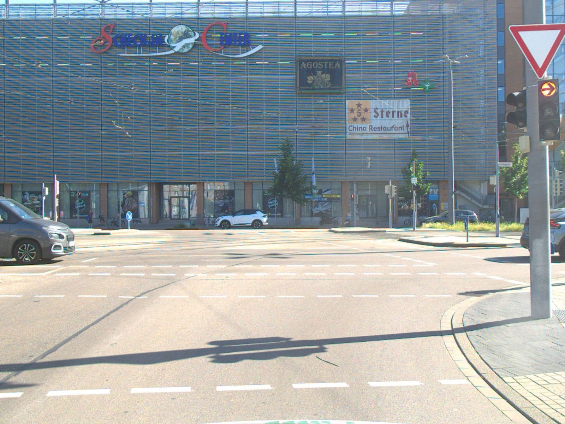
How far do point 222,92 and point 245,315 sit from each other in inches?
2542

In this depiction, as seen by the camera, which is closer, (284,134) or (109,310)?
(109,310)

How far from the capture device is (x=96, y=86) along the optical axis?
66.2 m

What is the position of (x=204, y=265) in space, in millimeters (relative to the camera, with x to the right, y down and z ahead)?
(-2000, 1297, 14567)

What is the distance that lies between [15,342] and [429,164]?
59632mm

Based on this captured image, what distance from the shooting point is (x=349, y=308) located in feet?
29.4

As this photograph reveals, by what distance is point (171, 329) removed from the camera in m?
7.33

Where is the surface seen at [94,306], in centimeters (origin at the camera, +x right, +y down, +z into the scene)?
(-291, 139, 882)

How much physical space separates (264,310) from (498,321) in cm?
335

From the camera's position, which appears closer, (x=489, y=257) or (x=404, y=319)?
(x=404, y=319)

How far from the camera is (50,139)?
6313 centimetres

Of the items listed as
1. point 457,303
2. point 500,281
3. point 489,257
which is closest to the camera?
point 457,303

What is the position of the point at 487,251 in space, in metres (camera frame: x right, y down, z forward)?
(7.01, 1.29, 19.56)

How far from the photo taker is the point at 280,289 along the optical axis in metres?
10.8

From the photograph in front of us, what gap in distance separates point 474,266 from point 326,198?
47982 mm

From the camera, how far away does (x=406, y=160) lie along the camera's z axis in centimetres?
6241

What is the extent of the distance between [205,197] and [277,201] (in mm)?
8011

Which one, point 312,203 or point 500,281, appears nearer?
point 500,281

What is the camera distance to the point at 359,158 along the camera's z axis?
62434mm

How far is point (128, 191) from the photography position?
6332cm

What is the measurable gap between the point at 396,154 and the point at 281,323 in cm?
5644

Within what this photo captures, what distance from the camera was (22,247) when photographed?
14663 mm

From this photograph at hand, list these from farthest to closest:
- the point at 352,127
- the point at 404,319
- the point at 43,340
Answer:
the point at 352,127
the point at 404,319
the point at 43,340
